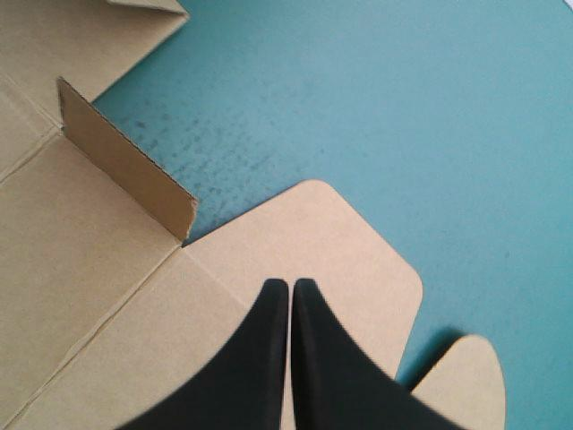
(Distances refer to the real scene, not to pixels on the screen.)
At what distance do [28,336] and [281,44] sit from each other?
23.9cm

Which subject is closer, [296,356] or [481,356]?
[296,356]

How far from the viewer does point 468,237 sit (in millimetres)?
345

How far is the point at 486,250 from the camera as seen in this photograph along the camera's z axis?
350 mm

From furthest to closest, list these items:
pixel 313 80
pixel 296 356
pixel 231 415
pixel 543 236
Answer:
pixel 543 236 → pixel 313 80 → pixel 296 356 → pixel 231 415

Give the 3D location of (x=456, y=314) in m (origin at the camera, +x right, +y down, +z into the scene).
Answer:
(0.130, 0.092, 0.339)

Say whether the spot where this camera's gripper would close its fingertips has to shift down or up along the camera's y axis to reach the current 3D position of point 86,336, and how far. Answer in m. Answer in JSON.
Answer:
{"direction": "down", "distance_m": 0.051}

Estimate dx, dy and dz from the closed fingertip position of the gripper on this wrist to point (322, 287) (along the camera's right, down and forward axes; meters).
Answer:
(0.025, 0.033, 0.185)

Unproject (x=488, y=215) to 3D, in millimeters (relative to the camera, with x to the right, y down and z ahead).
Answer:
(161, 17, 352)

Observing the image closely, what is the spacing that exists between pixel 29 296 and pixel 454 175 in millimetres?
300

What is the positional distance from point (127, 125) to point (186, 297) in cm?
11.3

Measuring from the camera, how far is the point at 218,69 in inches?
11.50

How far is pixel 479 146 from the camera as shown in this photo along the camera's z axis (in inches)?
13.89

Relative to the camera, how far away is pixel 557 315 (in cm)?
36.7

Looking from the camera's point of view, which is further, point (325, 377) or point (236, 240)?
point (236, 240)

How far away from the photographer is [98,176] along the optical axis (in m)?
0.267

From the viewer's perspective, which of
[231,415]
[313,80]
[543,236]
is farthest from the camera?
[543,236]

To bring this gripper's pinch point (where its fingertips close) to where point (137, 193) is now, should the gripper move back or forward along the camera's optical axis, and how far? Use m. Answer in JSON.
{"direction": "forward", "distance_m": 0.136}

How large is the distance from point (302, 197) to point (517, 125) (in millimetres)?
197

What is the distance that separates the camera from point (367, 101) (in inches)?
12.81

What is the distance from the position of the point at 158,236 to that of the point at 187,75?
0.343 ft

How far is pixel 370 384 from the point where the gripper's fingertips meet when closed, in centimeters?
5.2

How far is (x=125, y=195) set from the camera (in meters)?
0.271

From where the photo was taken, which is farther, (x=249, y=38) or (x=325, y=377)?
(x=249, y=38)

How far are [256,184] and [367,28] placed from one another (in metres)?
0.142

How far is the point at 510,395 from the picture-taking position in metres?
0.349

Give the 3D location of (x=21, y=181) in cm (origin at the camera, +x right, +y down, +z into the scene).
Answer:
(-15.0, -0.7, 25.4)
